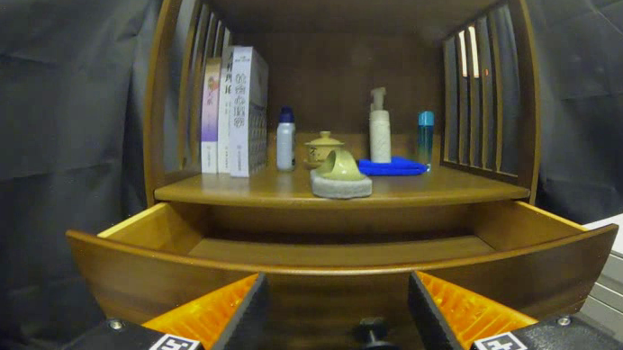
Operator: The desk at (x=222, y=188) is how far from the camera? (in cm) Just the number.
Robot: 40.2
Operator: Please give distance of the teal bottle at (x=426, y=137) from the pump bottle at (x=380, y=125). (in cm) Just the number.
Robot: 10.6
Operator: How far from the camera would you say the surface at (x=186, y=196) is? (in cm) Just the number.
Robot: 35.6
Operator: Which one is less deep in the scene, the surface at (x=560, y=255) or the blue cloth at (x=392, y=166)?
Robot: surface at (x=560, y=255)
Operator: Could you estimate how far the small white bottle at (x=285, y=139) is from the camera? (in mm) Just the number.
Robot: 564
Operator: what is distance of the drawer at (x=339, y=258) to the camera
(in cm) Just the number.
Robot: 42.0
